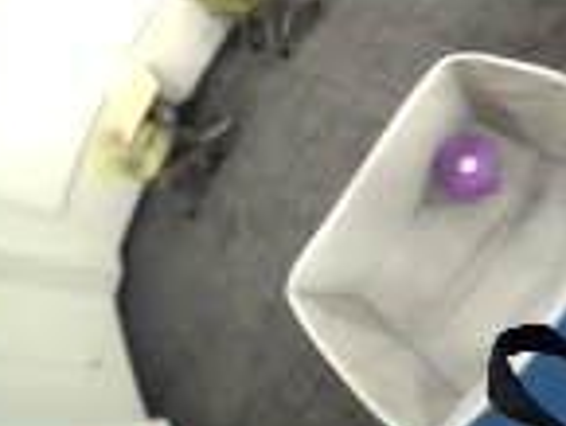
Prompt: At what distance from the camera does the point at (286, 197) appear, in metres? Format: JSON
Response: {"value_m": 1.62}

Prompt: How far is it from the point at (286, 197) over to the point at (91, 17), in metres? Format: JSON
Response: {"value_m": 1.89}

Prompt: How far away does the point at (247, 95) sit from the point where this was shot, in metres? Format: JSON
Response: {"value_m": 2.09}

Prompt: What distance separates the point at (208, 185) from the camera, in metres? Format: JSON
Response: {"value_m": 2.11}

Prompt: How far is the point at (44, 99) from where the picture was taken, in metres? Format: JSON
Response: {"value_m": 1.80}

Prompt: Give the depth of the point at (259, 37) relative to the camera. Report lengths in metres. Format: JSON
Response: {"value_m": 2.09}

Prompt: I need to know if the point at (333, 99) is closer than 1 m to the camera. Format: JSON
Response: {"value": false}

